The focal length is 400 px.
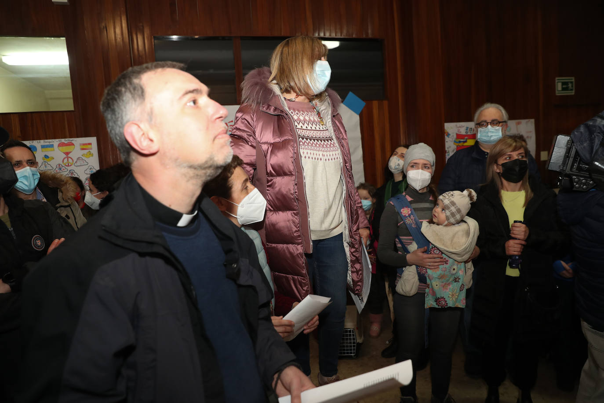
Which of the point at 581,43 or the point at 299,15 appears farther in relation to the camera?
the point at 581,43

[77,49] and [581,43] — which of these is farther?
[581,43]

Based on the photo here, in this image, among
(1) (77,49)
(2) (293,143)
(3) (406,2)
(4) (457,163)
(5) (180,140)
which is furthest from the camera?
(3) (406,2)

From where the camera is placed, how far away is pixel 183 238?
1.09 metres

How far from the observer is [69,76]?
14.2 ft

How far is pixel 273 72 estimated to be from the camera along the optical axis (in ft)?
7.15

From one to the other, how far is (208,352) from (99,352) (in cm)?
27

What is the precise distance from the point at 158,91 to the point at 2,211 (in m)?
1.59

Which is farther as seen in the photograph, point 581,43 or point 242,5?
point 581,43

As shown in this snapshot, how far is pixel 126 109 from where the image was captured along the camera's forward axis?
1035 mm

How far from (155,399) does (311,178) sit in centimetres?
137

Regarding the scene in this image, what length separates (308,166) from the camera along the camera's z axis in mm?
2076

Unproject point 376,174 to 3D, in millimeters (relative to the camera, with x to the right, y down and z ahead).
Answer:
(968, -348, 5281)

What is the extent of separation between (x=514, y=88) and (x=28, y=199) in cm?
596

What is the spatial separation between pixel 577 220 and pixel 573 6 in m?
5.74

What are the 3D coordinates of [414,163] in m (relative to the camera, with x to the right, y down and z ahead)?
(0.74, -0.25, 2.67)

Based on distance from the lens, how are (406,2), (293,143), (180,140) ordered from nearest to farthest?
1. (180,140)
2. (293,143)
3. (406,2)

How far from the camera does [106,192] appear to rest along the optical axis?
381 centimetres

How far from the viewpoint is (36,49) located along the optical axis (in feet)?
13.8

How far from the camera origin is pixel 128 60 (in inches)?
172

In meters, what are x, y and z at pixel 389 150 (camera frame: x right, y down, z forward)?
(1.15, -0.67, 5.30)

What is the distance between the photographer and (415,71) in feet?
16.9

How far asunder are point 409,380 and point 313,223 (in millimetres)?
1227
